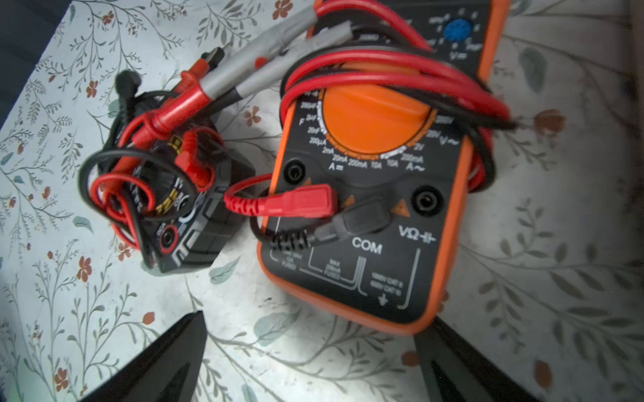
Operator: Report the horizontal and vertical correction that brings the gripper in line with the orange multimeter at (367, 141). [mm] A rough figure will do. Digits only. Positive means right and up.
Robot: +21, +66
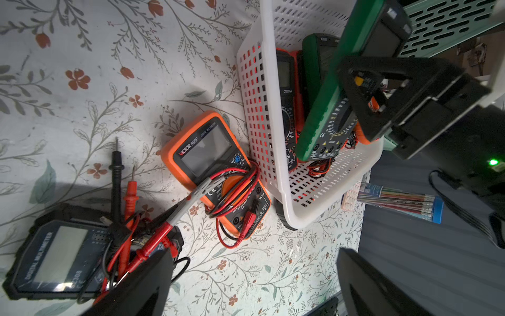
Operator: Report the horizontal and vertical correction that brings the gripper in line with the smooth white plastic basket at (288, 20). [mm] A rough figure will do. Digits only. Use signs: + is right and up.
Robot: +46, +133
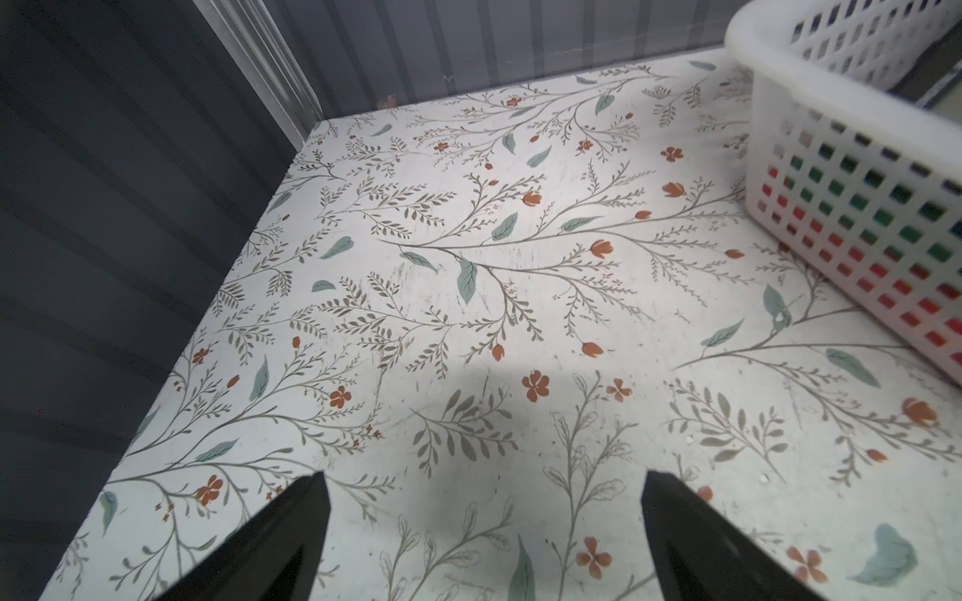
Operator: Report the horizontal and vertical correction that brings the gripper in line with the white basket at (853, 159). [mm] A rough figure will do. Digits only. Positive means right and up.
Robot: +155, +74
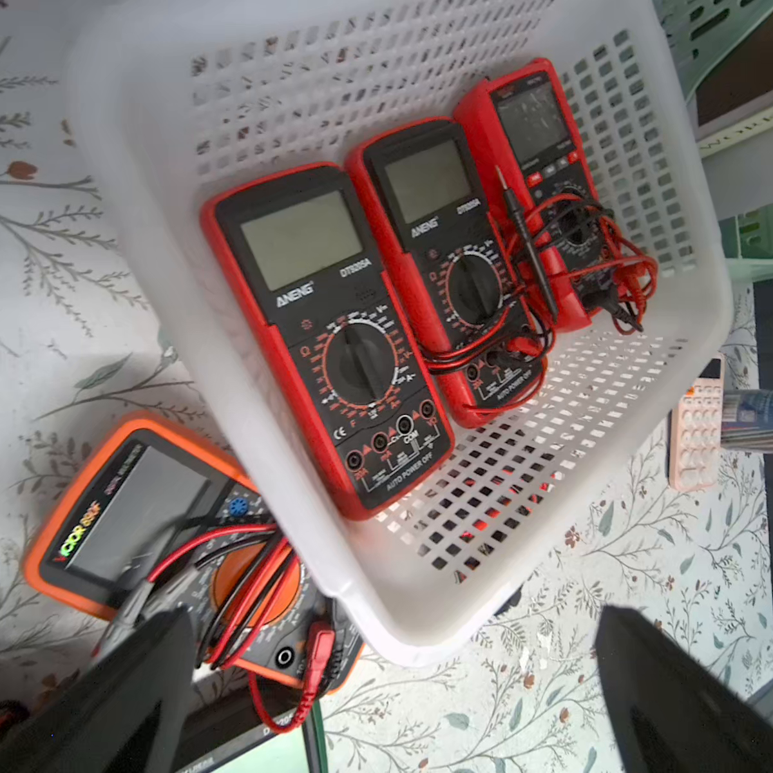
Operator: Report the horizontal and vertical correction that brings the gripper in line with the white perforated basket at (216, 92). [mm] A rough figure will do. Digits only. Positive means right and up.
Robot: -70, +108
